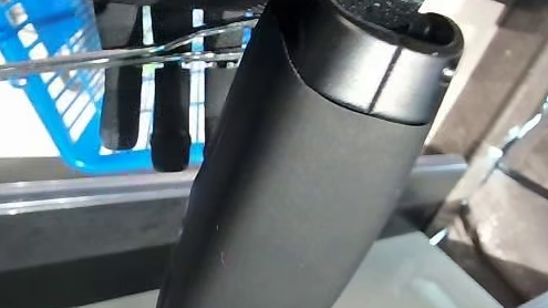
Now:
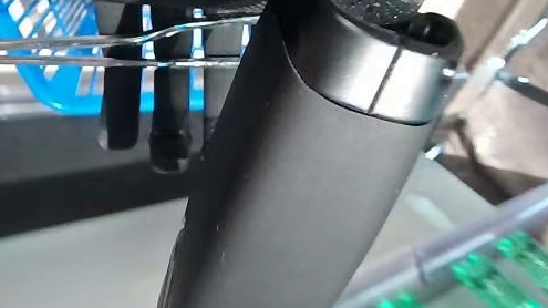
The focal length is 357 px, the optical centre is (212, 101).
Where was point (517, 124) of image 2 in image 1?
[519, 215]
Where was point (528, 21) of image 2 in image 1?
[522, 118]
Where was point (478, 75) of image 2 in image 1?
[478, 165]
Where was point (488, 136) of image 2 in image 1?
[492, 225]
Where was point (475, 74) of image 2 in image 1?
[474, 165]
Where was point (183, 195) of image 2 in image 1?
hidden
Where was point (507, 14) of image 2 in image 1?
[502, 111]
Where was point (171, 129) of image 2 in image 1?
moved
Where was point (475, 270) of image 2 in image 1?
out of view
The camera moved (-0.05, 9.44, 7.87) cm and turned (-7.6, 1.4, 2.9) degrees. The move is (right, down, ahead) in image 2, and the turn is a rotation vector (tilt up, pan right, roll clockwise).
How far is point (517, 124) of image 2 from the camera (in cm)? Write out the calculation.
In image 1: (519, 215)
Lens distortion: small
Without the rotation = (519, 215) rotated by (7.6, -1.4, -2.9) degrees = (499, 148)
Parallax in y = 148 - 124 = 24 px
Pixels from centre = 148 - 101 = 47 px
Depth = (focal length × move down - pixels from centre × move ahead) / parallax = (357 × 9.44 - 47 × 7.87) / 24 = (3370.08 - 369.89) / 24 = 3000.19 / 24 = 125.0 cm
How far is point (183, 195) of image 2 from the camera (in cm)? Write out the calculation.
In image 1: hidden, so can't triangulate
Depth by eye ≈ 83.0 cm
